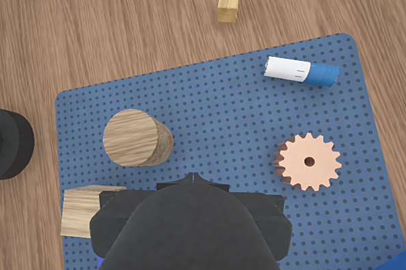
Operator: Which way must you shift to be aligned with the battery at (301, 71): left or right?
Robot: right
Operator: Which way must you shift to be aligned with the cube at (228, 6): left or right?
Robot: right
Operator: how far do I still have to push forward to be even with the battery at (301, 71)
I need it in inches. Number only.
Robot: 1.2
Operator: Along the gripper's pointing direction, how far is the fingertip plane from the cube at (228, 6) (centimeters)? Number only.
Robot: 5.8
